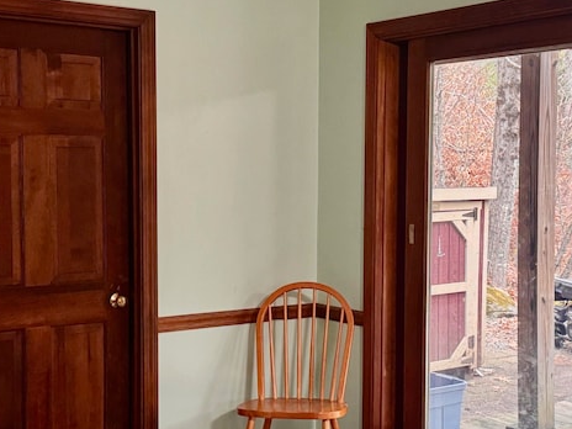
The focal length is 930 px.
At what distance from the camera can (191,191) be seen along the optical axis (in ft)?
12.6

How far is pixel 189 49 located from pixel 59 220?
864 millimetres

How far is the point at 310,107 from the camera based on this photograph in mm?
4176

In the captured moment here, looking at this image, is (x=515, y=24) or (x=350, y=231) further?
(x=350, y=231)

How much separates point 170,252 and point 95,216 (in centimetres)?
33

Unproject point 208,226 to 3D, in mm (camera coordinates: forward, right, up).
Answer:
(3902, -323, -50)

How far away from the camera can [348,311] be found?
3.91 m

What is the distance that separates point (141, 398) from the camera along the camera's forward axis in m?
3.76

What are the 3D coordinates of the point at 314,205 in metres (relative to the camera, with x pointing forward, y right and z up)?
(4.22, 0.13, 0.04)

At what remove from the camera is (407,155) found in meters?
3.89

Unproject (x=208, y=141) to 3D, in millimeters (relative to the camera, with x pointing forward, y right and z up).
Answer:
(3878, -320, 305)

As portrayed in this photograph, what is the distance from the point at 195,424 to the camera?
12.9ft

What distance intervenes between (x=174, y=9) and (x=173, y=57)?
19 centimetres

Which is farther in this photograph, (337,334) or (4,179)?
(337,334)

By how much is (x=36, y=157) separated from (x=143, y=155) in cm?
41

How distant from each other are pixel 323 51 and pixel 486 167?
1000mm

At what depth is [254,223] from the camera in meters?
4.03

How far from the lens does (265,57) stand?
4.04 meters

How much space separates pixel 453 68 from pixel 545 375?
126cm

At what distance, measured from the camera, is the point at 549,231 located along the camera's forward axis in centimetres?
334
